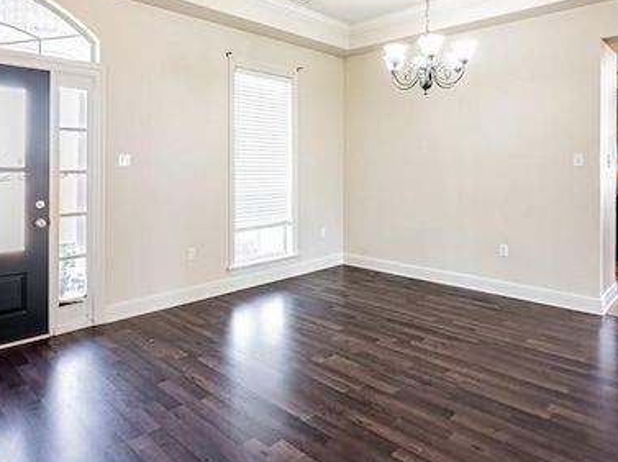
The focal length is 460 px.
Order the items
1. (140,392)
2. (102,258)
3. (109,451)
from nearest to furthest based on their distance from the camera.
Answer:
(109,451), (140,392), (102,258)

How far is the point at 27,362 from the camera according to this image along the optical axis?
3.11 metres

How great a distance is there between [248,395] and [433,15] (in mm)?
4360

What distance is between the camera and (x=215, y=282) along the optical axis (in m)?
4.91

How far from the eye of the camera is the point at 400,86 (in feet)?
18.9

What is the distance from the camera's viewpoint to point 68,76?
11.5ft

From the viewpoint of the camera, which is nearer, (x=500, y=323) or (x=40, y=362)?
(x=40, y=362)

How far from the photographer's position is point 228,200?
195 inches

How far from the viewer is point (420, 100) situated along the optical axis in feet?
18.7

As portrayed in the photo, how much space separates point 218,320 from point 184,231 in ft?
3.25

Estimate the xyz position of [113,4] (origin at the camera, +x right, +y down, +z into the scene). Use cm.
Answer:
(-173, -201, 376)

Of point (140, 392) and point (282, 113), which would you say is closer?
point (140, 392)

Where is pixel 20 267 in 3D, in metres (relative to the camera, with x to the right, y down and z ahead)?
(-2.26, 0.29, 3.38)

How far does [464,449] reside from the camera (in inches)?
98.0

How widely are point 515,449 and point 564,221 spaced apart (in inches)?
120

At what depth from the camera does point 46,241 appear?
3516 mm

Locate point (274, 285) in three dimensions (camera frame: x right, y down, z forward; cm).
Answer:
(-43, 61, 538)

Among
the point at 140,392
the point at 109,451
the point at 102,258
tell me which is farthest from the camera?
the point at 102,258

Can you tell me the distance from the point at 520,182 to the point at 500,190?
207mm

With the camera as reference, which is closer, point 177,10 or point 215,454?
point 215,454

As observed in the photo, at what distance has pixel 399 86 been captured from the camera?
5842 mm

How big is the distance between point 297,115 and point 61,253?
3.23 meters

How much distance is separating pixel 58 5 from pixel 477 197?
15.0ft
